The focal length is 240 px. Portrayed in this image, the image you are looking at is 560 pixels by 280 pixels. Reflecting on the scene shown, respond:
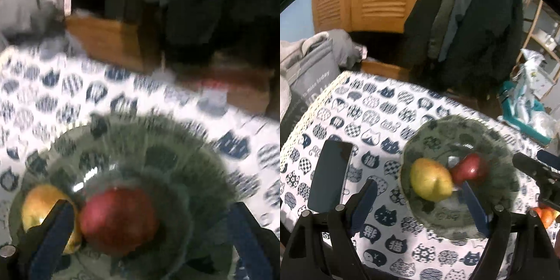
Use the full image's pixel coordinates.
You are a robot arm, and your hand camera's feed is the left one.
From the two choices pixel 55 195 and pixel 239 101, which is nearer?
pixel 55 195

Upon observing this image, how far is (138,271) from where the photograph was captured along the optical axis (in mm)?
224

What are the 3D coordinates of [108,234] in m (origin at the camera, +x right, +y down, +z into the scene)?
(-0.028, 0.082, 0.193)

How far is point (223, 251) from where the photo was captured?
205 mm

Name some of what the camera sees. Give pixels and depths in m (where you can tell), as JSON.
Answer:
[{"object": "red apple", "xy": [117, 221], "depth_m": 0.194}, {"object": "green glass bowl", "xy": [144, 125]}, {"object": "yellow-green apple", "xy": [41, 202], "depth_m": 0.215}]

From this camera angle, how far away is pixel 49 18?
0.679 metres

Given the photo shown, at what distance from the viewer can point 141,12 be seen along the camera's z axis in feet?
1.613

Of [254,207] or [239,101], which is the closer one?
[254,207]

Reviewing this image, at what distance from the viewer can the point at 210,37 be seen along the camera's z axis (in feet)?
1.460

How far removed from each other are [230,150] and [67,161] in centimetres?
21.0

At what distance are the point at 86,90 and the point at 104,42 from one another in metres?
0.514

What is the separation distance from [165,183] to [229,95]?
1.333 ft

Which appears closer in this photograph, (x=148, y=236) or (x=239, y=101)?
(x=148, y=236)

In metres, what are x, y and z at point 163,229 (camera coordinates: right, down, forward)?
(0.025, 0.097, 0.243)

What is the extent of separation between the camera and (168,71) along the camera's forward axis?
2.676 ft

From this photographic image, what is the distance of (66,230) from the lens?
10.2 centimetres

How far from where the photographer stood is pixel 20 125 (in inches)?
13.83

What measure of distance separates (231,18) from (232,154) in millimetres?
361
